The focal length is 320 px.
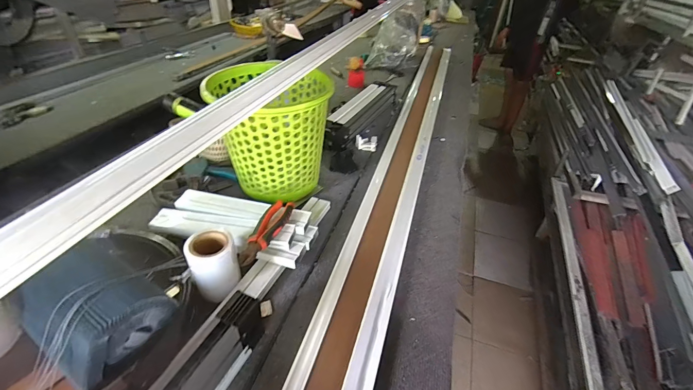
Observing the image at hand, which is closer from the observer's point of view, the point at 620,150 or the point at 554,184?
the point at 620,150

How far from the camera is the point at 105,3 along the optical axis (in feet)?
4.950

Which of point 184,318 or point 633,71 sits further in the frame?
point 633,71

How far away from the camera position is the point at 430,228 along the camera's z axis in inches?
27.49

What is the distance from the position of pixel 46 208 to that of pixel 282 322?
333 millimetres

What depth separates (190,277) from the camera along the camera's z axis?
49.3 centimetres

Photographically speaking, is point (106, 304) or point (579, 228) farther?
point (579, 228)

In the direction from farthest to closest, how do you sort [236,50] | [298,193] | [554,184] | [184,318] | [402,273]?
1. [236,50]
2. [554,184]
3. [298,193]
4. [402,273]
5. [184,318]

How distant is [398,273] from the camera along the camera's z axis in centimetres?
57.8

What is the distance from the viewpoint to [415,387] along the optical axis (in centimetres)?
44.6

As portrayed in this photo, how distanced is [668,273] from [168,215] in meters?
1.505

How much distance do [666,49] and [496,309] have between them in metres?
1.628

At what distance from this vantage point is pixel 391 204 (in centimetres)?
71.5

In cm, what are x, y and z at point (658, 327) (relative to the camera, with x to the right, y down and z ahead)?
(95.8, 40.7, 98.9)

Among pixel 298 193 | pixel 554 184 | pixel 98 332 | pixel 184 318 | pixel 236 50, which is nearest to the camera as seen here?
pixel 98 332

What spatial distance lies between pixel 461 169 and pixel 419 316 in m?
0.499

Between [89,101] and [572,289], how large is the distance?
2.051 m

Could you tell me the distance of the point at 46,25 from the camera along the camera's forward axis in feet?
4.354

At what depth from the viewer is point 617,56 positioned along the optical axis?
7.014 feet

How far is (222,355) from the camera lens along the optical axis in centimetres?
39.6

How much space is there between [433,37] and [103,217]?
7.154 ft

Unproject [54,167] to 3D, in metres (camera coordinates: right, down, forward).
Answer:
(-1.234, -0.114, 1.362)

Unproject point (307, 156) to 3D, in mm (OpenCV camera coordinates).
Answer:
(-80, -79, 655)
